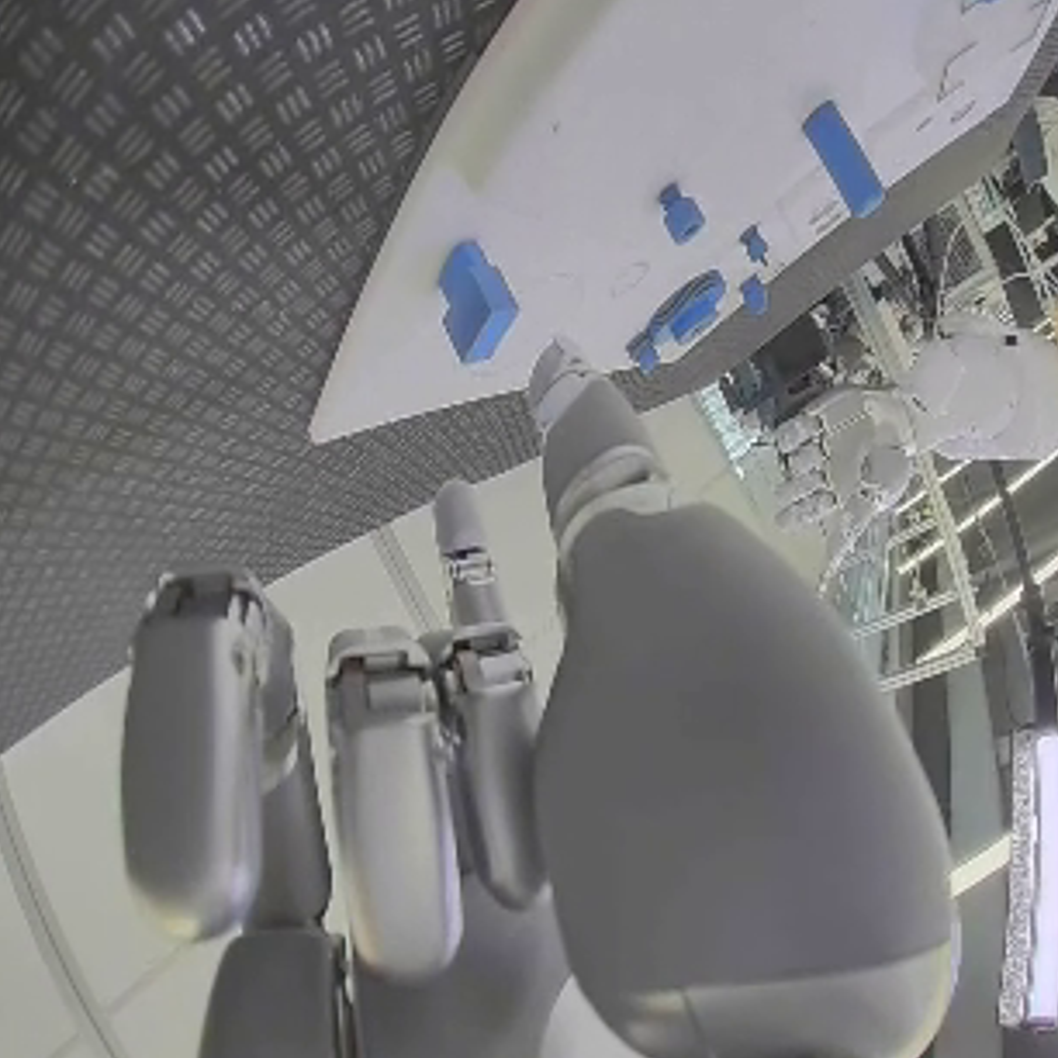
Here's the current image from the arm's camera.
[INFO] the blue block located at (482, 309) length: 0.028 metres.
